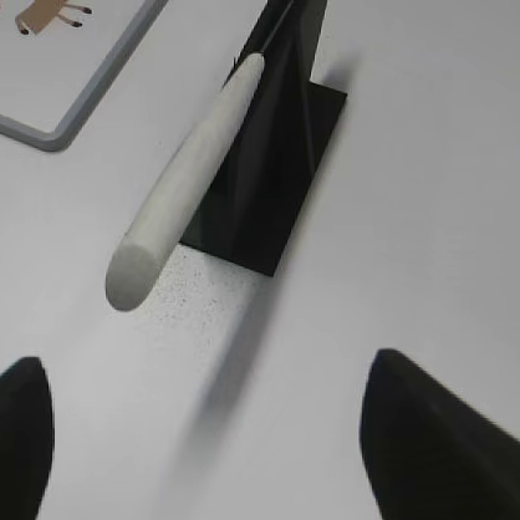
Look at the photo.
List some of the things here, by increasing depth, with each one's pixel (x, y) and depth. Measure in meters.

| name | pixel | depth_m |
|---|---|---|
| white cylindrical stick | [137, 263] | 0.224 |
| black metal stand | [248, 217] | 0.386 |

